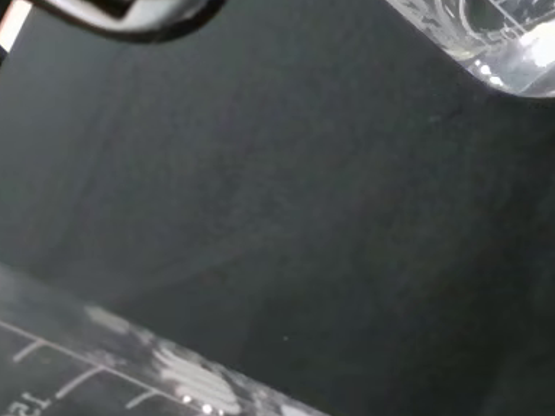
Q: How far does the camera sit from point (x=413, y=357)? Measure in inches.
A: about 6.2 in
Q: Guess how far point (x=163, y=48) is from the lens. Measure in inches.
A: about 14.4 in
Q: the camera and point (x=45, y=126) more than 12 in apart? Answer yes or no.
A: yes
Q: Guess how far point (x=220, y=392) is from the lens. Measure in inches.
A: about 3.9 in
Q: Checking: how far is point (x=323, y=38) from my camera right now? Measure in inches.
A: about 9.9 in
Q: How far apart are point (x=45, y=126) and point (x=163, y=48) in real space, point to point? Measure in inches.
A: about 4.7 in
Q: I'd like the distance from the camera to point (x=367, y=54). Measure in inches.
A: about 8.9 in
